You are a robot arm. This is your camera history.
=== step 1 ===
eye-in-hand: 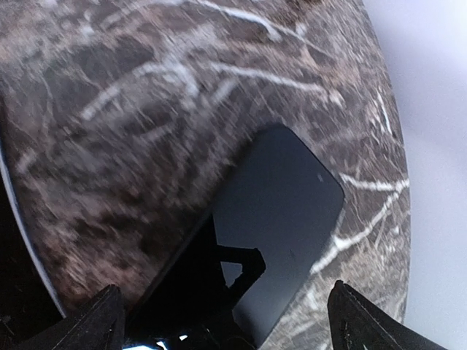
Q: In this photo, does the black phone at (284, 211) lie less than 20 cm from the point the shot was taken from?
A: yes
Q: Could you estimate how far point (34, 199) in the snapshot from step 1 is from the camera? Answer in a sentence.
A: From where the picture was taken, point (34, 199) in the snapshot from step 1 is about 8.4 cm away.
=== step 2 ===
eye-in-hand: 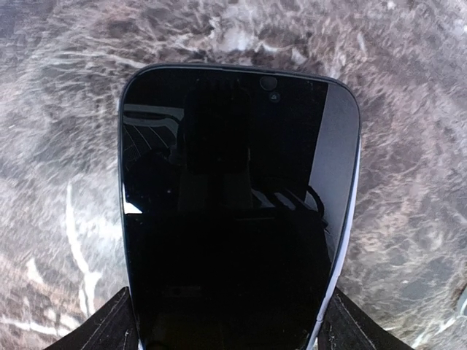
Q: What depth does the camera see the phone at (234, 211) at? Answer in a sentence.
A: The distance from the camera to the phone at (234, 211) comes out to 7.8 cm.
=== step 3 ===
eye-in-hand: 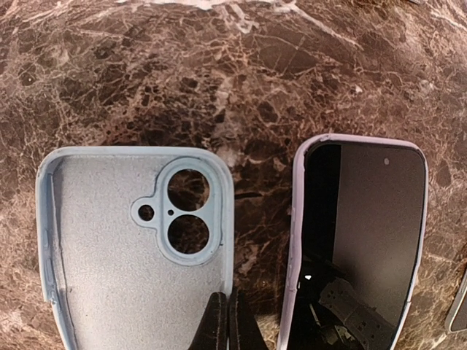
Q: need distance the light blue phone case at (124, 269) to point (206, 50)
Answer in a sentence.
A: The 3D distance between the light blue phone case at (124, 269) and point (206, 50) comes to 11.0 cm.
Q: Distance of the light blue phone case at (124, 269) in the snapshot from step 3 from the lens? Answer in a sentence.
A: Looking through the camera, the light blue phone case at (124, 269) in the snapshot from step 3 is about 10.1 cm away.
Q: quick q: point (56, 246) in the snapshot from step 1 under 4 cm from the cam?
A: no
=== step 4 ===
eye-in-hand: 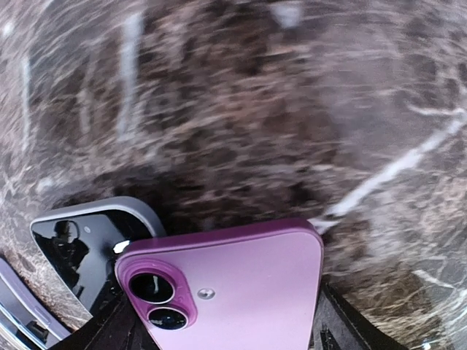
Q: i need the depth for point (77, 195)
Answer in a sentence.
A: Judging by eye, point (77, 195) is 9.0 cm from the camera.
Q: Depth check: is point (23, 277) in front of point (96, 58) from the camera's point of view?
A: no
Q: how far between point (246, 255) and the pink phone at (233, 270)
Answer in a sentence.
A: The pink phone at (233, 270) lies at a distance from point (246, 255) of about 0.7 cm.
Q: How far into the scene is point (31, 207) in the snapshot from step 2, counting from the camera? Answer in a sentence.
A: The z-distance from the camera to point (31, 207) in the snapshot from step 2 is 9.5 cm.
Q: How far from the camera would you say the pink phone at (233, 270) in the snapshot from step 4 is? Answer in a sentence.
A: The pink phone at (233, 270) in the snapshot from step 4 lies at roughly 7.3 cm from the camera.
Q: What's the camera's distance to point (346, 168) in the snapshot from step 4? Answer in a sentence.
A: The depth of point (346, 168) in the snapshot from step 4 is 7.2 cm.
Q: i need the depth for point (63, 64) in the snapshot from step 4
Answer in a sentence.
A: Point (63, 64) in the snapshot from step 4 is at a depth of 7.0 cm.
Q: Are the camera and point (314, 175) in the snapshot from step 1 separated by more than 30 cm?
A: no
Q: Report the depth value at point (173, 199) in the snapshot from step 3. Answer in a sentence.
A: Point (173, 199) in the snapshot from step 3 appears at a camera distance of 10.6 cm.
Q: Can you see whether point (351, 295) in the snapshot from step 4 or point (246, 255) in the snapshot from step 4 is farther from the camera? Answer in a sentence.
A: From the camera's viewpoint, the farther of point (351, 295) in the snapshot from step 4 and point (246, 255) in the snapshot from step 4 is point (351, 295) in the snapshot from step 4.
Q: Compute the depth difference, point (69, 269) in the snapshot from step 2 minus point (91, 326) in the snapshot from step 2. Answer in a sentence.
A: Taking point (91, 326) in the snapshot from step 2 as the reference, point (69, 269) in the snapshot from step 2 is farther away by 3.6 cm.
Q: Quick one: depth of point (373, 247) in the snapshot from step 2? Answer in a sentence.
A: The range from the camera to point (373, 247) in the snapshot from step 2 is 9.6 cm.
